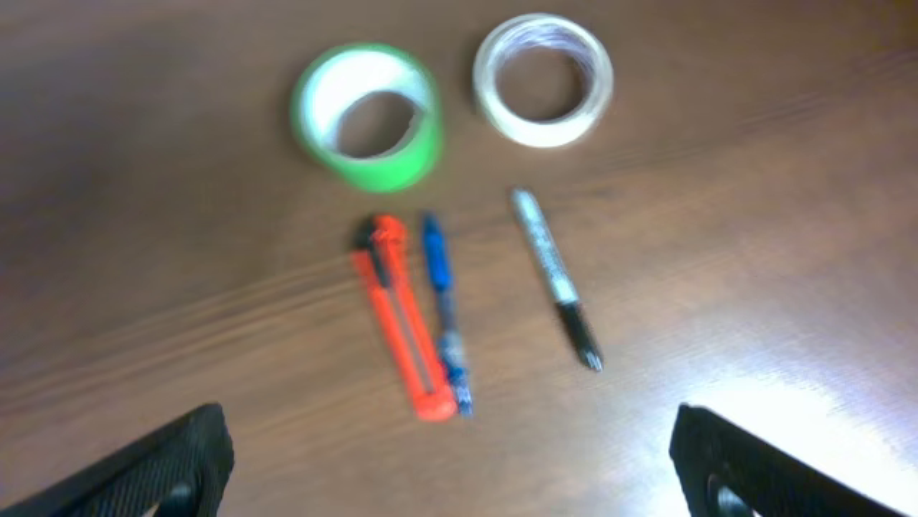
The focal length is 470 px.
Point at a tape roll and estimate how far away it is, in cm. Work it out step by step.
Pixel: (359, 71)
Edge pixels: (334, 170), (410, 56)
Size in the image = sqrt((410 - 334)^2 + (170 - 56)^2) = 137 px
Physical size ≈ 9.1 cm
Depth = focal length * physical size / size in the image = 470 * 9.1 / 137 = 31.2 cm
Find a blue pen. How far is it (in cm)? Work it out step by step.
Pixel: (435, 241)
Edge pixels: (428, 212), (461, 412)
Size in the image = sqrt((461 - 428)^2 + (412 - 212)^2) = 203 px
Physical size ≈ 14.3 cm
Depth = focal length * physical size / size in the image = 470 * 14.3 / 203 = 33.1 cm
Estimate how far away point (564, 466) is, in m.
0.317
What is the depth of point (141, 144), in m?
0.365
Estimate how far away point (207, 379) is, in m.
0.334
